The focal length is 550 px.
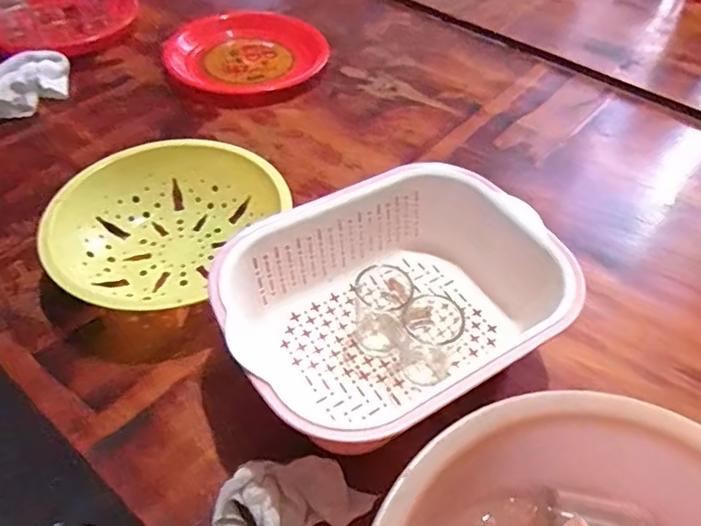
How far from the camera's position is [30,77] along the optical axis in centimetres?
82.8

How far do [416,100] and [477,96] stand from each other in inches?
3.81

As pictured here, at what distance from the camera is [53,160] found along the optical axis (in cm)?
75.2

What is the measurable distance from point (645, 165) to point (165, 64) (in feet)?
2.448

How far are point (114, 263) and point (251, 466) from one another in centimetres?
30.8

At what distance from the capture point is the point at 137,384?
535mm

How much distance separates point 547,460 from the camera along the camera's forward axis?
16.60 inches

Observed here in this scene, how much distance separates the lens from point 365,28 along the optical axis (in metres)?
1.037

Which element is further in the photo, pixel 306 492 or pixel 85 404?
pixel 85 404

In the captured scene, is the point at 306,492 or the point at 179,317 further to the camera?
the point at 179,317

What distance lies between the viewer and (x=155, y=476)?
1.572 ft

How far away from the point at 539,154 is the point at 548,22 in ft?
1.317

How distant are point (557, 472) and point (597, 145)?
0.551m

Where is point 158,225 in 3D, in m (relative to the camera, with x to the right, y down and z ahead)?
(-0.233, -0.046, 0.673)

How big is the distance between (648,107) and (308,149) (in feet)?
1.849

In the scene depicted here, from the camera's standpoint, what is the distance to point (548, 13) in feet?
3.432

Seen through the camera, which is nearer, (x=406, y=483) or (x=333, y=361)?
(x=406, y=483)

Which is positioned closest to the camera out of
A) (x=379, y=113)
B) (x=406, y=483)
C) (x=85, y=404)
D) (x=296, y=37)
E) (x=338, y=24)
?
(x=406, y=483)

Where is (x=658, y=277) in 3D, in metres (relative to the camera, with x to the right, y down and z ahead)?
(0.365, 0.017, 0.639)

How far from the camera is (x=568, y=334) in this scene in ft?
1.871

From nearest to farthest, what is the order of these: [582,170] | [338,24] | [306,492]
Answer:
[306,492]
[582,170]
[338,24]

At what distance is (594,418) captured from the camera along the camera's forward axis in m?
0.402

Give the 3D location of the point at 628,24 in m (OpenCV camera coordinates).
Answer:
(0.576, -0.493, 1.112)
